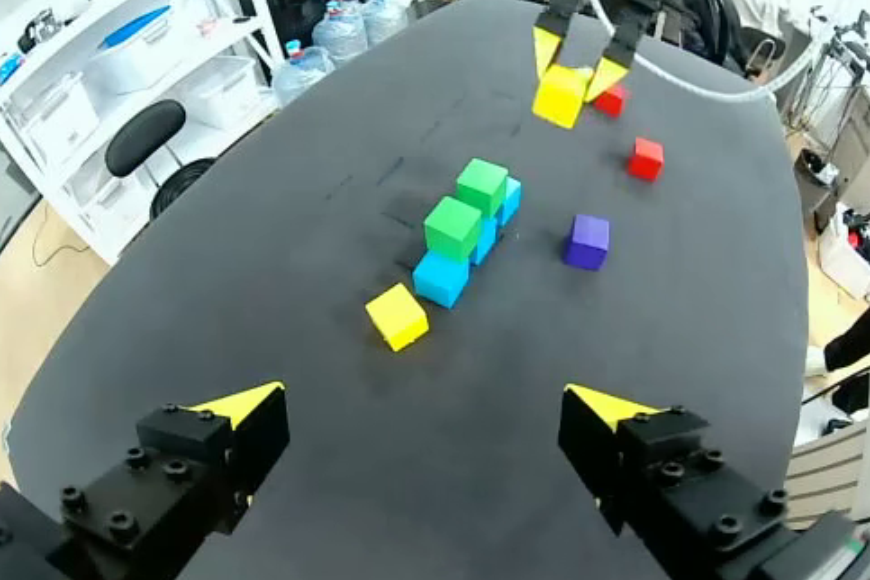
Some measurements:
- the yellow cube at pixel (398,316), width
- 0.032m
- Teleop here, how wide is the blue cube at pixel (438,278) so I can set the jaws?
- 0.036m
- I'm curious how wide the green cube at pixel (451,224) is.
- 0.035m
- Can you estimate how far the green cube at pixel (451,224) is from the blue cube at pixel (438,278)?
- 0.039m
